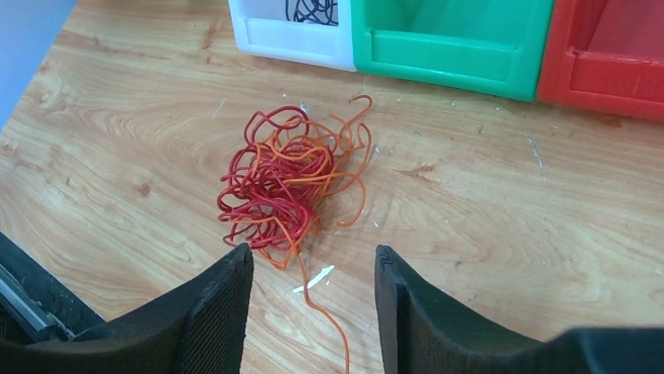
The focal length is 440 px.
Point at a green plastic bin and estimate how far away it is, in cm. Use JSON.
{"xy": [450, 16], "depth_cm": 31.4}
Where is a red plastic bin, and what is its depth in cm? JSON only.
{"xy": [631, 32], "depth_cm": 25.1}
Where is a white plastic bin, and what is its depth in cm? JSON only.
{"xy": [308, 42], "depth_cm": 31.9}
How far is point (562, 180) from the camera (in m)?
0.244
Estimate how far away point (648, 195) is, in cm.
22.2
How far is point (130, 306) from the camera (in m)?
0.364
